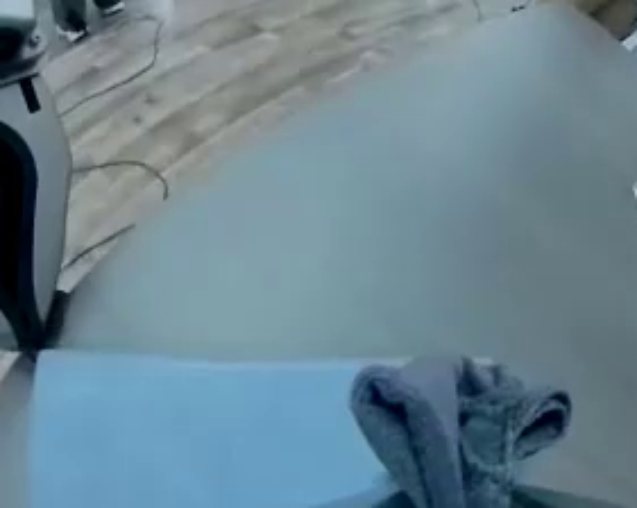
Which sits further from the lens, pixel (434, 173) or pixel (459, 402)?
Pixel (434, 173)
Estimate depth: pixel (189, 481). Roughly is fine.
0.13 m
Please report the distance between the lens and pixel (590, 488). Roughly is fine.
0.12 m
What distance separates pixel (488, 10) from the camera? Roughly is fine.
2.03 m
From the camera's point of view, is pixel (440, 241) more than 0.3 m away? Yes or no?
No
Please report the distance between the lens and pixel (538, 295). Roughly is fine.
0.18 m
